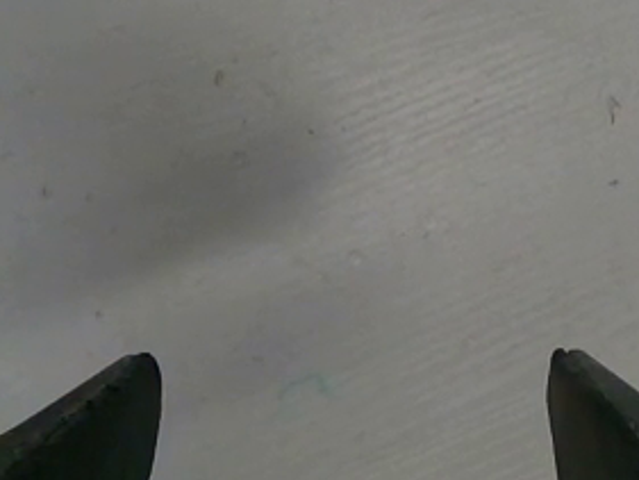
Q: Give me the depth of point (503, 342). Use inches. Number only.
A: 9.4
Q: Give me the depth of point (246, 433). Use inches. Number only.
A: 9.0
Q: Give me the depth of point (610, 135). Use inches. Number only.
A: 8.8
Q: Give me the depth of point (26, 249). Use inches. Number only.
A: 7.9
